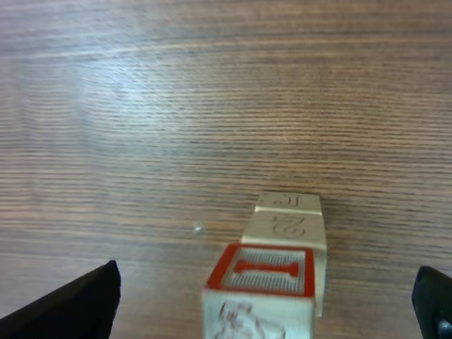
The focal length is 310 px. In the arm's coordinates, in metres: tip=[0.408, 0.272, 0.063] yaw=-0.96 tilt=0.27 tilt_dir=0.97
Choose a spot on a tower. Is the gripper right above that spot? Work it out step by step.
Tower: at (265, 273)
Going straight down, the gripper lands at: (265, 281)
Offset right in the image ≈ 0.000 m
Offset up in the image ≈ 0.006 m
Image right, in the arm's axes = (cos(yaw), sin(yaw)) = (cos(-0.96), sin(-0.96)) = (0.574, -0.819)
Image up, in the arm's axes = (-sin(yaw), cos(yaw)) = (0.819, 0.574)
Move = offset right · image right + offset up · image up = 0.000 · (0.574, -0.819) + 0.006 · (0.819, 0.574) = (0.005, 0.003) m
New position = tip + move = (0.408, 0.272) + (0.005, 0.003) = (0.413, 0.275) m
Length of the move = √(0.005² + 0.003²) = 0.006 m
Lined up (within 0.02 m)? 0.006 < 0.02, so yes
